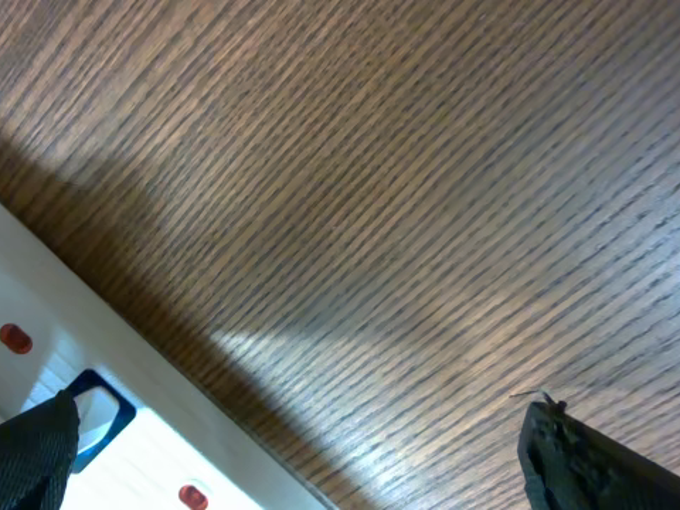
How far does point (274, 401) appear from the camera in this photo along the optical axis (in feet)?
0.391

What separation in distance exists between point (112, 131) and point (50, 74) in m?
0.019

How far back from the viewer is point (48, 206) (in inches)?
4.24

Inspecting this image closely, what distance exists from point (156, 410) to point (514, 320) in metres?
0.085

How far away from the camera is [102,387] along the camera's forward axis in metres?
0.098

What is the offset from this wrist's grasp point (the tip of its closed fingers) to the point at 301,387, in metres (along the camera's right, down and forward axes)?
(-0.002, -0.001, 0.023)

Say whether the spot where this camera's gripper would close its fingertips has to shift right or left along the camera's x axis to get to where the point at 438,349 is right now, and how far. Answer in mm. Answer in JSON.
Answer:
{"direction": "right", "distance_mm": 32}

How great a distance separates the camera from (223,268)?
0.360ft

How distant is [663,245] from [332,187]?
2.82 inches

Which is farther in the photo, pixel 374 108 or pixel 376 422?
pixel 376 422

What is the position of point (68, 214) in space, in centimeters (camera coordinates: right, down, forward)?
(-6.7, -1.0, 10.8)

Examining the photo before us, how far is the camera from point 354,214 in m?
0.105

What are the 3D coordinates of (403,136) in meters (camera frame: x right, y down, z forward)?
(0.013, -0.025, 0.099)

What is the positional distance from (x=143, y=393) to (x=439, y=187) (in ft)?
0.266

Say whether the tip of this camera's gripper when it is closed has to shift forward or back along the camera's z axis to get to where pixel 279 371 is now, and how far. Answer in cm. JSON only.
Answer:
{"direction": "forward", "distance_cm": 2.2}

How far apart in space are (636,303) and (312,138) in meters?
0.080

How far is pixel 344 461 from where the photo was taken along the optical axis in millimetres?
123

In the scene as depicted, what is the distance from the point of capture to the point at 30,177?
0.106 metres

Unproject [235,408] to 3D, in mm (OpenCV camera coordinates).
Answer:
(-28, 41, 121)

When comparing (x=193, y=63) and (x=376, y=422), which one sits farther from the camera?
(x=376, y=422)

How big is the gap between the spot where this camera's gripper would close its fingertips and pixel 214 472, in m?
0.028

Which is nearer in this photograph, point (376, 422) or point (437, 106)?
point (437, 106)

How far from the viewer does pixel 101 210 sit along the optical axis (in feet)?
0.352

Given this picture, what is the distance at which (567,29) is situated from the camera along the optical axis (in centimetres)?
9.2
